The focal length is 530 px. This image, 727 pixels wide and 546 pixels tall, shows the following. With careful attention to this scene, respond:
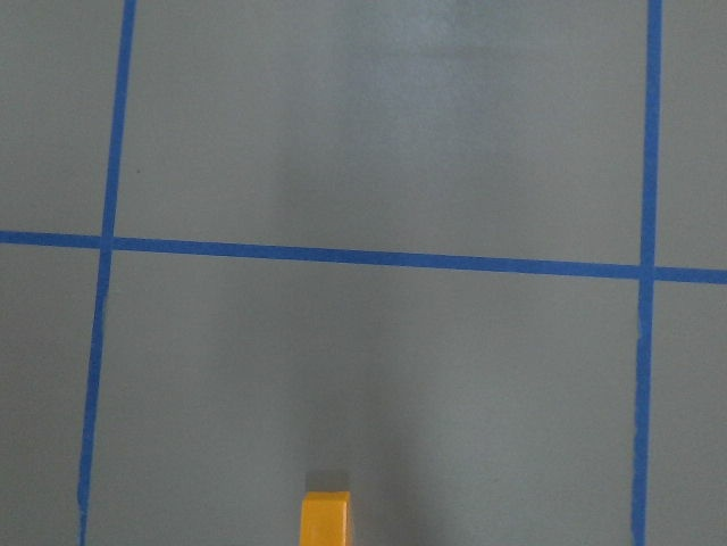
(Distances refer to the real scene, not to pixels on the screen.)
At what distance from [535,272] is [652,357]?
100mm

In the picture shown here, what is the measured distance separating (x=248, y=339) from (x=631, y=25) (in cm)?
36.4

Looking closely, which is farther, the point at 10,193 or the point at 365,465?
the point at 10,193

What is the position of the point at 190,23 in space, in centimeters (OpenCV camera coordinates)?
(-13.7, -19.4, 41.1)

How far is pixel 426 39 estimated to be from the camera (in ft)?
1.295

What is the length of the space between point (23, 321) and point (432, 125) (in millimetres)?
350

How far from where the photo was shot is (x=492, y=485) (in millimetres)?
373

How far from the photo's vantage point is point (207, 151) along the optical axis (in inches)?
15.92

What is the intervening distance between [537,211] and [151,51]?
322mm

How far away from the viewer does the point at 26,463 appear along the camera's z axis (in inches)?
15.82

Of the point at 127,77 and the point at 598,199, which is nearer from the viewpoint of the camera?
the point at 598,199

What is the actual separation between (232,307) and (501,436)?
21.8 cm

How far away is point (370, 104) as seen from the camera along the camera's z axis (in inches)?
15.57

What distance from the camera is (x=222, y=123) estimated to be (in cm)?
40.5

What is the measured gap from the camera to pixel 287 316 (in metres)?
0.392

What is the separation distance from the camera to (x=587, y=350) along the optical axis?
373 millimetres

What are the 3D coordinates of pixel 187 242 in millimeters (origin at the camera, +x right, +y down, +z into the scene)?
(-135, -22, 402)

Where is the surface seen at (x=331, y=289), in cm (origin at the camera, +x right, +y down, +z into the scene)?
(-2.5, 1.4, 39.0)

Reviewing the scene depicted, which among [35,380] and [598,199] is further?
[35,380]

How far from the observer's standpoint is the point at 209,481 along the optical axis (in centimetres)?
38.9

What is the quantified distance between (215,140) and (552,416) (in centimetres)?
32.3
